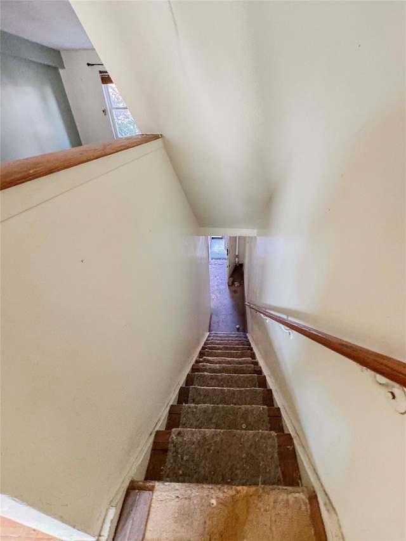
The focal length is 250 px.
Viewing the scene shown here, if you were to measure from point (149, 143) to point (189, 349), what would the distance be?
205cm

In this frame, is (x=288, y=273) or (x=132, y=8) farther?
(x=288, y=273)

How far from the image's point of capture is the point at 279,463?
1.25 metres

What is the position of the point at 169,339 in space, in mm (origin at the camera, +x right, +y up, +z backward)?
(-241, -501, -1822)

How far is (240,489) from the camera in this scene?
1072 millimetres

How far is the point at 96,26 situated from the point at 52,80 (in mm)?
1510

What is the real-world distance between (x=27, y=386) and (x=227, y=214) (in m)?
2.64

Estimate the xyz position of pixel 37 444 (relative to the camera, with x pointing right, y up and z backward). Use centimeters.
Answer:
(-39, -41, -59)

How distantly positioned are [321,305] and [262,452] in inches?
34.0

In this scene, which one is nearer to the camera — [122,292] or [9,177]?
[9,177]

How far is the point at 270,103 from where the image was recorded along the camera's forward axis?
4.12 feet

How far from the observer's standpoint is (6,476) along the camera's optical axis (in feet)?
1.67

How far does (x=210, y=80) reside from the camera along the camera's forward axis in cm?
120

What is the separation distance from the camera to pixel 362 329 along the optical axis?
0.72 meters

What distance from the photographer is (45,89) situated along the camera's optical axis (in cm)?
206

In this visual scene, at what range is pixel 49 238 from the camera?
2.02 ft

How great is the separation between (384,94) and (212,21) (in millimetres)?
724

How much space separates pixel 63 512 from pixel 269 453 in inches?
38.2

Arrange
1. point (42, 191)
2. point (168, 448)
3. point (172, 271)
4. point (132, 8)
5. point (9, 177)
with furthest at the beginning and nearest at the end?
point (172, 271), point (168, 448), point (132, 8), point (42, 191), point (9, 177)

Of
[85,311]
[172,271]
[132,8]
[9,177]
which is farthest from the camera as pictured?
[172,271]

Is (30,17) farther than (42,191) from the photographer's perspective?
Yes

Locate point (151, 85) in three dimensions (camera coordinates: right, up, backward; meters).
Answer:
(-0.26, 0.93, -1.26)

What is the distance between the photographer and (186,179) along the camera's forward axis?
2133mm
